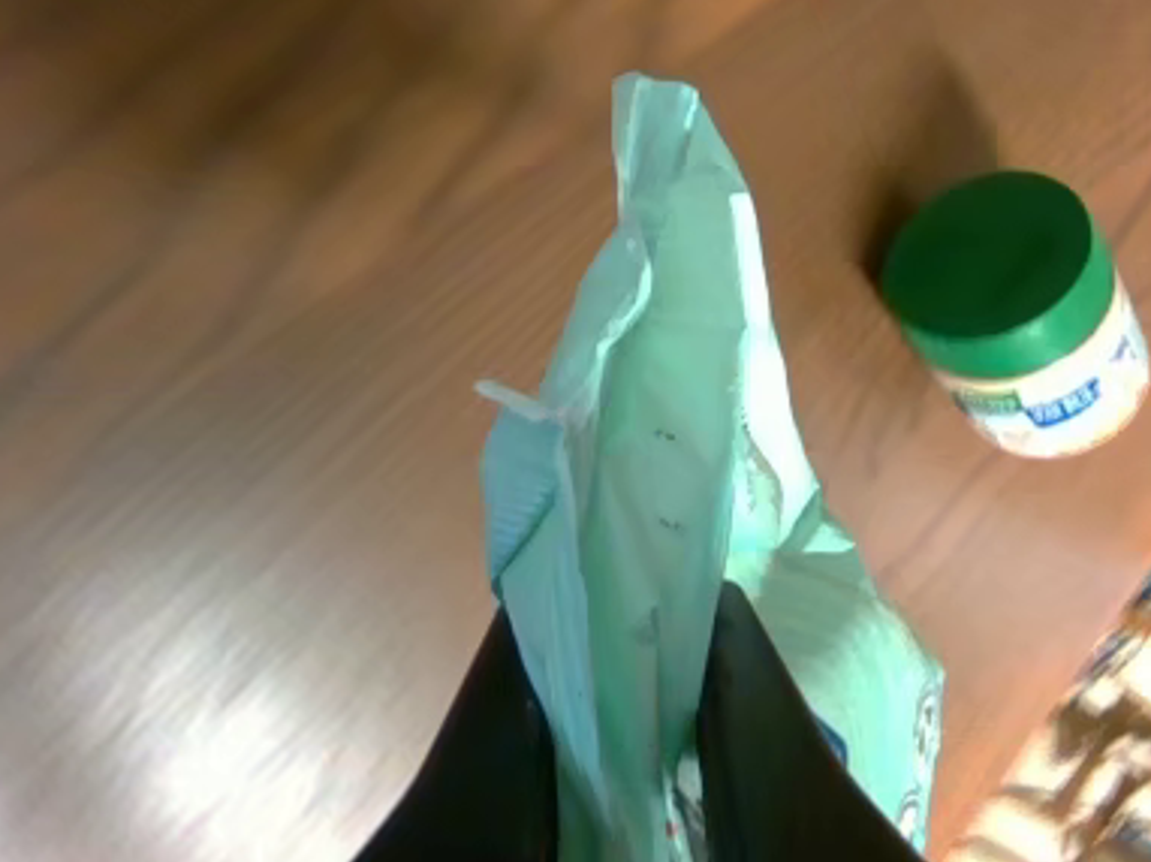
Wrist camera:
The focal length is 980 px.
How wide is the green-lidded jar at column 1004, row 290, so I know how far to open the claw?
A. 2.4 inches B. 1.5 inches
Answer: A. 2.4 inches
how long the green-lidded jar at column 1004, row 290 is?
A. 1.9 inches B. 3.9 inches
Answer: B. 3.9 inches
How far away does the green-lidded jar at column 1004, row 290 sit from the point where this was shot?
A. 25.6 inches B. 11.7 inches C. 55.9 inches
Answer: B. 11.7 inches
